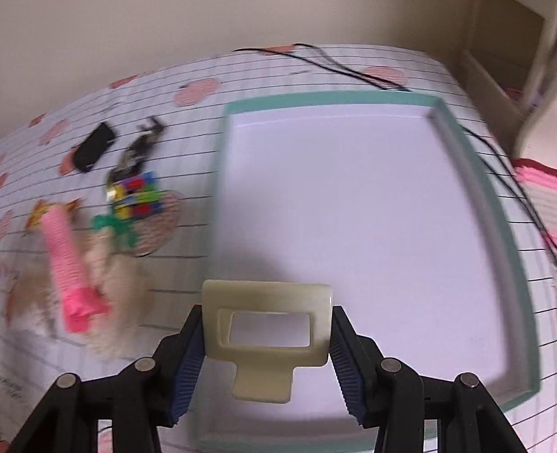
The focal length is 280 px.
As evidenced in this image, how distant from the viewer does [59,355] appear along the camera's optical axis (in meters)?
0.17

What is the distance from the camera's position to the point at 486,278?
18.1 centimetres

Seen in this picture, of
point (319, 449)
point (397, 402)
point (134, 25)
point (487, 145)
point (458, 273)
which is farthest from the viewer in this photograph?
point (134, 25)

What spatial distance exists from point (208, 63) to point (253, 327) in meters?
0.38

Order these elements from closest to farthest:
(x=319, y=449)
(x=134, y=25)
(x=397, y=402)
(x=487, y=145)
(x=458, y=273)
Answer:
(x=397, y=402) < (x=319, y=449) < (x=458, y=273) < (x=487, y=145) < (x=134, y=25)

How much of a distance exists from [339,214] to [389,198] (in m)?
0.05

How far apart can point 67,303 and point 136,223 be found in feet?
0.33

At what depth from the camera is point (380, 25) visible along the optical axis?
12.99 inches

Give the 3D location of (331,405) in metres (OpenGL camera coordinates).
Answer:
(0.037, -0.121, -0.158)

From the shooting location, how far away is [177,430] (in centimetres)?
15.1

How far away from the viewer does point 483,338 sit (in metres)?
0.16

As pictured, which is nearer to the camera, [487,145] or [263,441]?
[263,441]

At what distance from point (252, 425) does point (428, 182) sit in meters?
0.24

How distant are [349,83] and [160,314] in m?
0.33

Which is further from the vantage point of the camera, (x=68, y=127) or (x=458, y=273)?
(x=68, y=127)

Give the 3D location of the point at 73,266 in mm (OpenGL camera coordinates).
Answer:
(-151, -30, -163)

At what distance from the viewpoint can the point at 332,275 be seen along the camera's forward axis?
0.20 m

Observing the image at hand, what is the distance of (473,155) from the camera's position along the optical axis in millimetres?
203

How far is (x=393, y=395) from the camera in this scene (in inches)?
2.41

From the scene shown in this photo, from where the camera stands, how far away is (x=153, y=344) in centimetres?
17.9

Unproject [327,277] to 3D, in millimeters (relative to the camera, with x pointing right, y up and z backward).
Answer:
(35, -37, -196)

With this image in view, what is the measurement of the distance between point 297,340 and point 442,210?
0.16m

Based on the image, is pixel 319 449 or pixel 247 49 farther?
pixel 247 49
